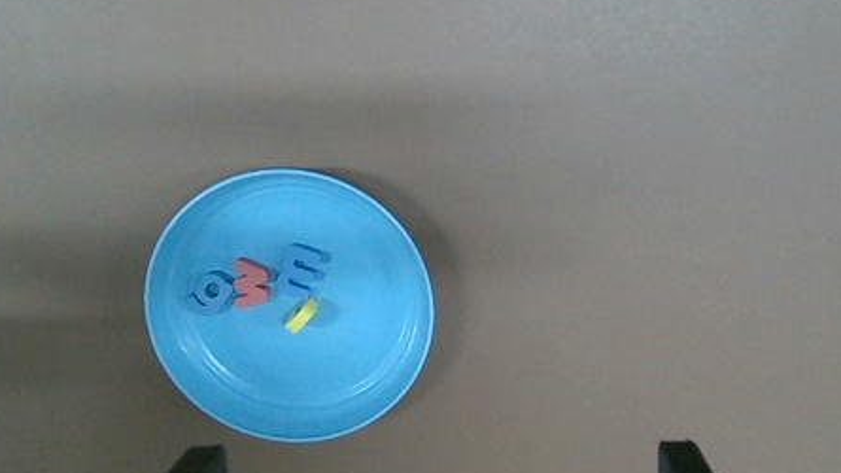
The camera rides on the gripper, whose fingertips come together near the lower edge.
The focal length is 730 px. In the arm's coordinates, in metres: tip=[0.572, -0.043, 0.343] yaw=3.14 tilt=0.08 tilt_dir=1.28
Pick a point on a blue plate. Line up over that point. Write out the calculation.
Blue plate: pixel (290, 301)
Spot straight below the gripper: (484, 175)
Gap right in the image ≈ -0.139 m
Gap up in the image ≈ -0.088 m
Image right, in the arm's axes = (cos(yaw), sin(yaw)) = (cos(3.14), sin(3.14)) = (-1.000, 0.002)
Image up, in the arm's axes = (-sin(yaw), cos(yaw)) = (-0.002, -1.000)
Move = gap right × image right + gap up × image up = -0.139 × (-1.000, 0.002) + (-0.088) × (-0.002, -1.000) = (0.139, 0.088) m
New position = tip + move = (0.572, -0.043) + (0.139, 0.088) = (0.711, 0.045) m
Length of the move = √(0.139² + 0.088²) = 0.165 m
Lined up before moving (within 0.02 m)? 0.165 ≥ 0.02, so no
